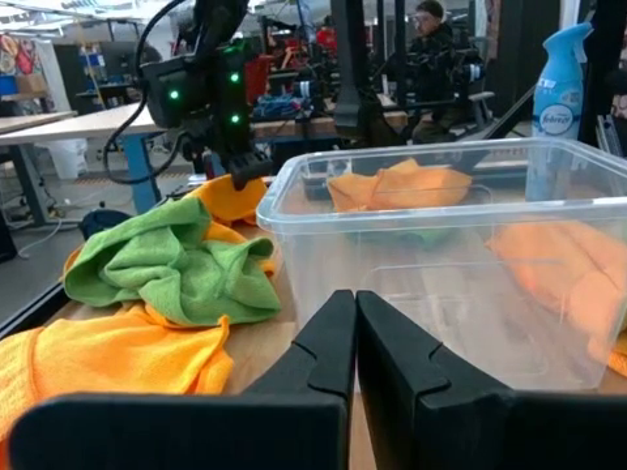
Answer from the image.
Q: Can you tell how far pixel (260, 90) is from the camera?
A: Estimated at 228.3 centimeters.
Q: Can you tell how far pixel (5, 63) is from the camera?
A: Estimated at 445.3 centimeters.
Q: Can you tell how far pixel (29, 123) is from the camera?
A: Estimated at 299.7 centimeters.
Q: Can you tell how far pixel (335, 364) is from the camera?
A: Estimated at 6.6 centimeters.
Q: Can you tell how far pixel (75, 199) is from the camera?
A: Estimated at 424.9 centimeters.
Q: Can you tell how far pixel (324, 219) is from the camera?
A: Estimated at 24.4 centimeters.
